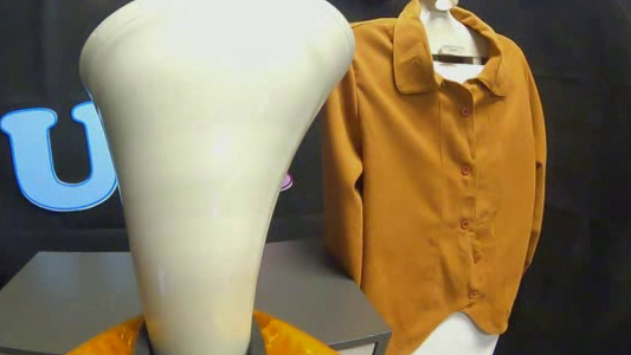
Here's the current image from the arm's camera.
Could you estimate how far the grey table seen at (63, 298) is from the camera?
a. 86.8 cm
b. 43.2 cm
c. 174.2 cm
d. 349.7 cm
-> b.
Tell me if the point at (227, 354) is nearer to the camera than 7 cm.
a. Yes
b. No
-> b.
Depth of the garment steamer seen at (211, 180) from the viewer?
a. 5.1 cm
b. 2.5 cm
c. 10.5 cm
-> c.
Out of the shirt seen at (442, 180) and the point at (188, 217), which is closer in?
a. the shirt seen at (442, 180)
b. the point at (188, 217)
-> b.
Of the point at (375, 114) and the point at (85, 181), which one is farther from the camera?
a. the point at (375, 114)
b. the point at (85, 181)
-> b.
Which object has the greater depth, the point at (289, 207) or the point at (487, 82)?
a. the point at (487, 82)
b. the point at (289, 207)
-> b.
